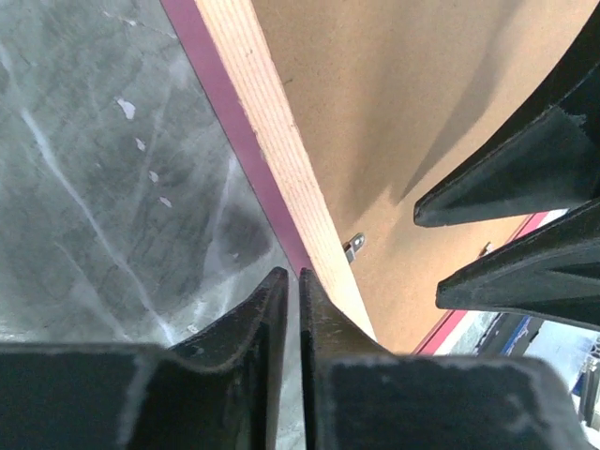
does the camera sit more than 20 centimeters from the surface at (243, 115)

No

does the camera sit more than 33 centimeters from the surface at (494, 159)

No

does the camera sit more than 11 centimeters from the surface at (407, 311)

Yes

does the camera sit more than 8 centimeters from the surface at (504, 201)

Yes

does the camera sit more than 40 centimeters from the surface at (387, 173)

No

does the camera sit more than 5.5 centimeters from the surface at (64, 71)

Yes

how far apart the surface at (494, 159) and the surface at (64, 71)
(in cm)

Approx. 14.4 centimeters

